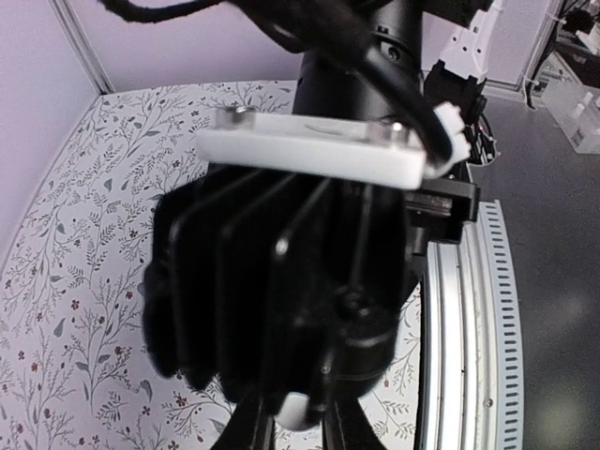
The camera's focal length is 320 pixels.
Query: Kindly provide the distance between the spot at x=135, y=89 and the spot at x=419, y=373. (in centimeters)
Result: Roughly 84.8 centimeters in a straight line.
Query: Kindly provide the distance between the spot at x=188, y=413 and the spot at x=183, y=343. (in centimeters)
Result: Roughly 36.0 centimeters in a straight line.
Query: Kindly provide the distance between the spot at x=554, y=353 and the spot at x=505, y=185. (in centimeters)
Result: Roughly 26.7 centimeters in a straight line.
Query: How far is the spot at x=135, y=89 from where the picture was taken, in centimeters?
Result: I'd estimate 70.5 centimeters.
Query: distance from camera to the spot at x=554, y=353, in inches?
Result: That's 11.7 inches.
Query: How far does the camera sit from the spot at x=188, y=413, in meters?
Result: About 0.306 meters.
